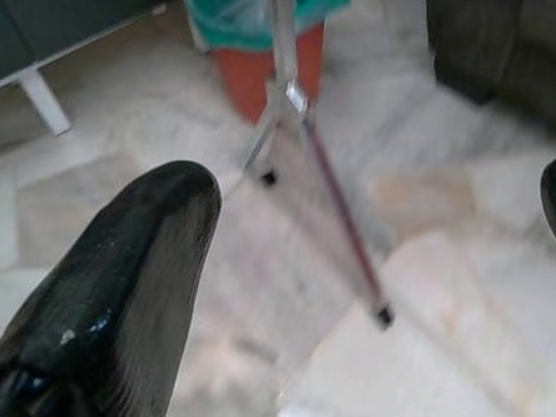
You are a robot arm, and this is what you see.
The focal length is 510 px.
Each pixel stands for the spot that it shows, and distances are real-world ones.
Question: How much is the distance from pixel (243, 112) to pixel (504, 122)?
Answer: I'd say 52.2 centimetres.

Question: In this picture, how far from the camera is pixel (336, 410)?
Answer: Roughly 71.1 centimetres from the viewpoint.

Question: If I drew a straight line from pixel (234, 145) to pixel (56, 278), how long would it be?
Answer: Best guess: 95.9 centimetres.

